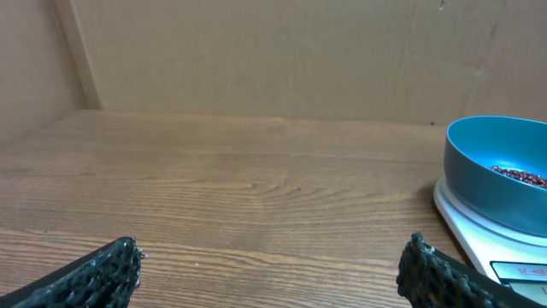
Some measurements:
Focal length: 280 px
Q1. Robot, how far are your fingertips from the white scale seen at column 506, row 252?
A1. 29.4 cm

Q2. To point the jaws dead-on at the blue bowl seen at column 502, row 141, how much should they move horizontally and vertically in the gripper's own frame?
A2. 29.7 cm to the right, 7.0 cm down

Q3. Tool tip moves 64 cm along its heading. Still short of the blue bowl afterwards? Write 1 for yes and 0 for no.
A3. 0

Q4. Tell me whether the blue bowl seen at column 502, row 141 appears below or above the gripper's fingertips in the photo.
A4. above

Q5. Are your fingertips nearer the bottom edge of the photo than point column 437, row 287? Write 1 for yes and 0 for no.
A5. 0

